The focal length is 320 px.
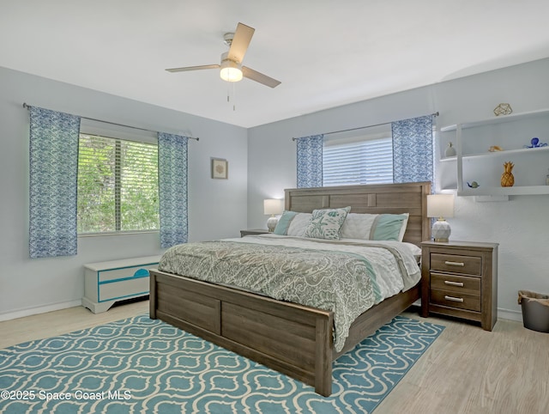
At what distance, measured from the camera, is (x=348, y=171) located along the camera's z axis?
4645mm

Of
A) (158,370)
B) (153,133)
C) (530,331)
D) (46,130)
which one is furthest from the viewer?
(153,133)

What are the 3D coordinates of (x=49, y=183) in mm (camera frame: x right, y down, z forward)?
(-2485, -260, 3568)

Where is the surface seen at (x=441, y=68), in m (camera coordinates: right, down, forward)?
(1.75, -1.45, 3.38)

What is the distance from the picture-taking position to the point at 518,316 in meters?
3.29

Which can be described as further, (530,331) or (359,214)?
(359,214)

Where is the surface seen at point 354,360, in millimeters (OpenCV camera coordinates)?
(605, 1155, 2439)

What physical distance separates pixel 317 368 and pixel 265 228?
12.3 feet

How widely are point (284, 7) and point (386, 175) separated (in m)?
2.62

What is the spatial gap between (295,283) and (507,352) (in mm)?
1851

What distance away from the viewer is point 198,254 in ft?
9.71

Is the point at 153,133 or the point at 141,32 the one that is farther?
the point at 153,133

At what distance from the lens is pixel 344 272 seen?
221cm

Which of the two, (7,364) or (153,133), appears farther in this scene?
(153,133)

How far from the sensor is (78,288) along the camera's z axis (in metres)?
3.86

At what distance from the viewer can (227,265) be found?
8.80ft

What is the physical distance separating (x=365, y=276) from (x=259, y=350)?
95cm

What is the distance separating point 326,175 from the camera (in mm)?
4879

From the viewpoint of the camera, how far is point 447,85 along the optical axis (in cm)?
374

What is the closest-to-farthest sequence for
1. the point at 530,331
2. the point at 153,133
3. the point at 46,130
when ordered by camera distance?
the point at 530,331, the point at 46,130, the point at 153,133

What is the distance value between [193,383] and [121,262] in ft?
7.85

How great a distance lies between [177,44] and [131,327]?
2.65 metres

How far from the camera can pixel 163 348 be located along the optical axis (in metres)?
2.62
